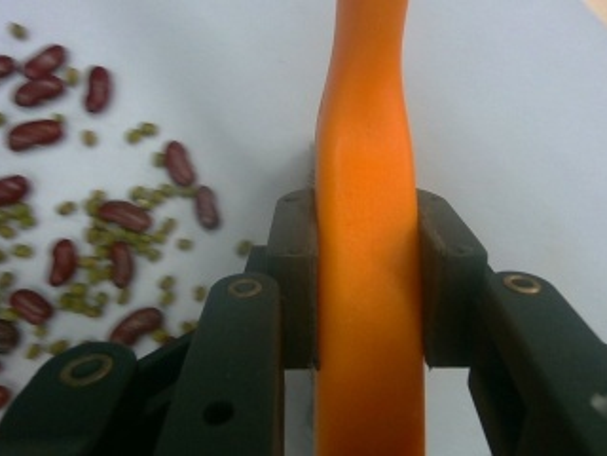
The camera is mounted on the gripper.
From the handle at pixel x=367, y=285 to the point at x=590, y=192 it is 7 inches.
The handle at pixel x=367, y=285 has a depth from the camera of 3 inches.
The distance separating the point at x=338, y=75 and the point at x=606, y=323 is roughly 7 inches.
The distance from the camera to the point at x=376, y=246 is 3 inches.
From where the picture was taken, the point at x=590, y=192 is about 8 inches away.
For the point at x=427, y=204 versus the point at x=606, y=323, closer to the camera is the point at x=427, y=204.
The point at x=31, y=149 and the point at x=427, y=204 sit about 5 inches from each other.
